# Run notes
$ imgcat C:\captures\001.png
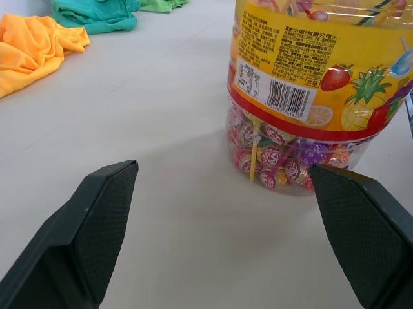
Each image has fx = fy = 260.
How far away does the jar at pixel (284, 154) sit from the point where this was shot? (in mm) It's about 185 mm away.
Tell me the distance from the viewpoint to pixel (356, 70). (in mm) 128 mm from the camera.
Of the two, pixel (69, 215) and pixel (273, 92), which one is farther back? Pixel (273, 92), by depth.
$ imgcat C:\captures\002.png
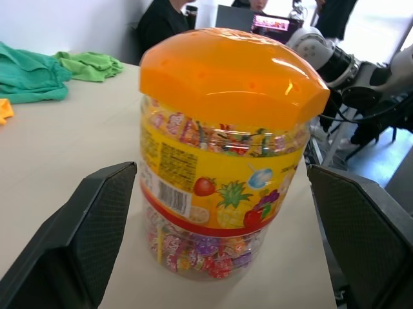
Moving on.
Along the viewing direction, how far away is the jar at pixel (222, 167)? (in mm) Maybe 159 mm.
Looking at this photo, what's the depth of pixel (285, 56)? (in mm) Pixel (285, 56) sits about 156 mm away.
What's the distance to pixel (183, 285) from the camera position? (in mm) Roughly 243 mm from the viewpoint.
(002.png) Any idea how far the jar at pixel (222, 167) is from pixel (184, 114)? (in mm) About 40 mm apart.
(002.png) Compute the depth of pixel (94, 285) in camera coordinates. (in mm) Maybe 65 mm.
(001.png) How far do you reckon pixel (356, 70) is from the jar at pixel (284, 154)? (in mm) 74 mm or so.
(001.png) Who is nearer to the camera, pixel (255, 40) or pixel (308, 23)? It's pixel (308, 23).
